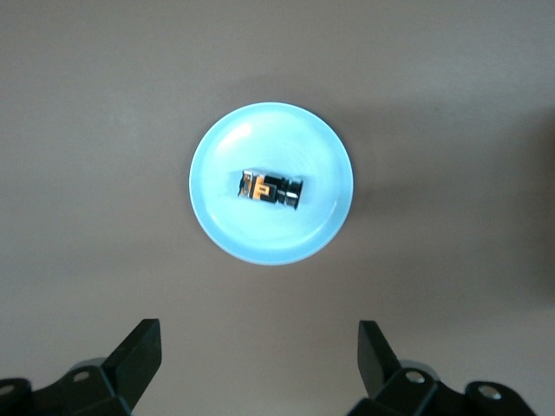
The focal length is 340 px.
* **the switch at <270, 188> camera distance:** 35.8cm
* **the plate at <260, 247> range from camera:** 40.7cm
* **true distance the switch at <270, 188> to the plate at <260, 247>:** 8.5cm
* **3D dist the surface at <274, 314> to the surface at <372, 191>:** 19.9cm
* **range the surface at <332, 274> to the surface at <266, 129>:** 19.5cm
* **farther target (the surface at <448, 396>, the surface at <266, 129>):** the surface at <266, 129>
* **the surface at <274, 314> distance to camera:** 43.7cm
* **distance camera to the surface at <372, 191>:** 39.8cm
